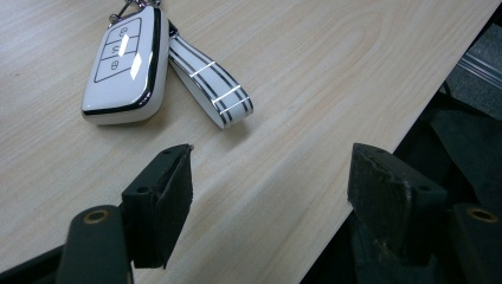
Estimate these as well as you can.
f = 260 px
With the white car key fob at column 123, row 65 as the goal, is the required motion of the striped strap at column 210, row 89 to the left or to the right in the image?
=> Left
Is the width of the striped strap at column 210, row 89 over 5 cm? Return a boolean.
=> False
